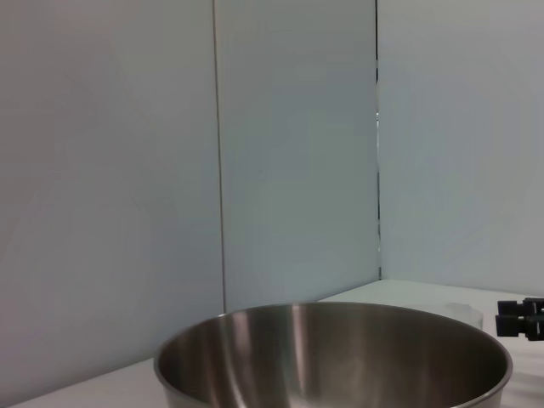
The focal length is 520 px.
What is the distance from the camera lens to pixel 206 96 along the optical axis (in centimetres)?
63.8

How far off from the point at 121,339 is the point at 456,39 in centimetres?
67.9

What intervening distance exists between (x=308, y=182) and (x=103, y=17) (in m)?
0.38

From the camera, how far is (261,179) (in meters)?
0.72

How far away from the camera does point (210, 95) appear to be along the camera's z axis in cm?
64.2

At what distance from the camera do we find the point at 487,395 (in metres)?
0.25

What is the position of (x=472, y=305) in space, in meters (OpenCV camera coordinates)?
(0.291, 0.141, 0.738)

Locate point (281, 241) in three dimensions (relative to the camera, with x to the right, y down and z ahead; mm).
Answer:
(22, 52, 751)

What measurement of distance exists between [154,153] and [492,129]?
0.53m

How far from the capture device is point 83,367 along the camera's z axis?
52.2cm

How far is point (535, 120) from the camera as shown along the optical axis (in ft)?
2.51

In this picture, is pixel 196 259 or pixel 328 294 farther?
pixel 328 294

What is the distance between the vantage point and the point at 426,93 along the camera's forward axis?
87.9cm

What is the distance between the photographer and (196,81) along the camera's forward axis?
2.055ft

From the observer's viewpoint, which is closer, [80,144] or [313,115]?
[80,144]

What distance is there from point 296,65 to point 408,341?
48.7cm

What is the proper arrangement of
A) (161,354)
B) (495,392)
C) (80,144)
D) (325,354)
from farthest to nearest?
(80,144), (325,354), (161,354), (495,392)

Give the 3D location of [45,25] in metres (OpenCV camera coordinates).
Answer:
(-0.205, -0.169, 0.486)

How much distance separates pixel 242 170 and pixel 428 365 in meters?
0.38

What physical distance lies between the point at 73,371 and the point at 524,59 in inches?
28.80

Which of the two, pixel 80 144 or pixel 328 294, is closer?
pixel 80 144

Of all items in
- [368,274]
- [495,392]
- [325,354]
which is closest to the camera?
[495,392]

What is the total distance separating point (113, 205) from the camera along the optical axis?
1.782 feet
